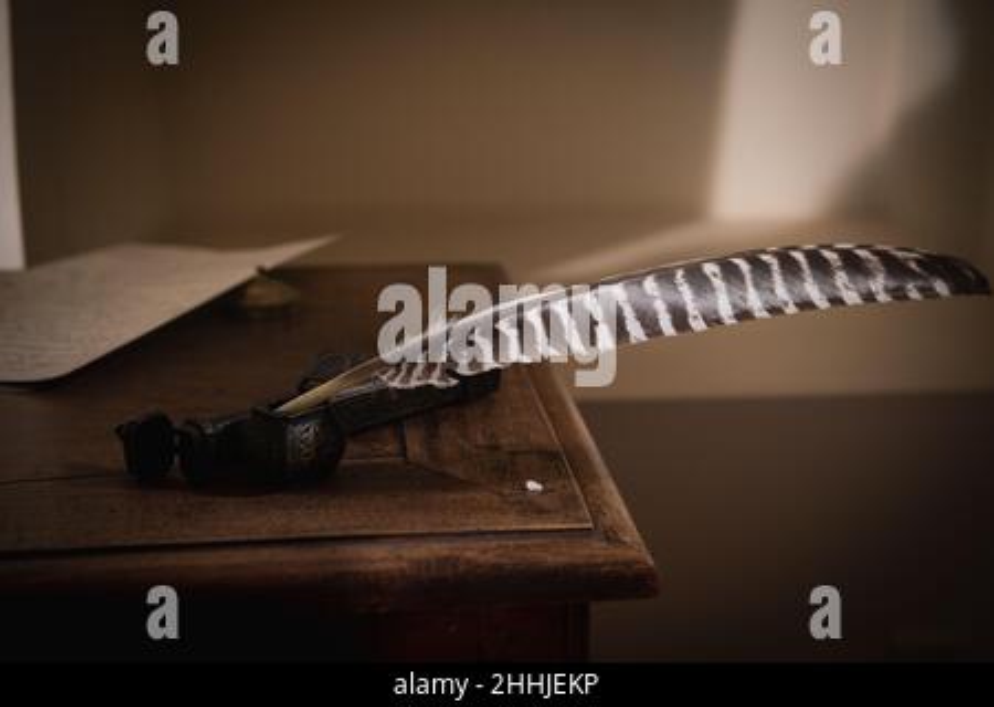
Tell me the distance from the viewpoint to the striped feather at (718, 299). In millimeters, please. 658
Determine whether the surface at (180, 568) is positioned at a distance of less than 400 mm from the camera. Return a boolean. False
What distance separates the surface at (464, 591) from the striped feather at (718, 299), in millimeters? 176
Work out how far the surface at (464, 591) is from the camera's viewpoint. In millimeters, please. 579
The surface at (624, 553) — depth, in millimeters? 585
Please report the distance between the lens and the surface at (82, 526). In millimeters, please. 599
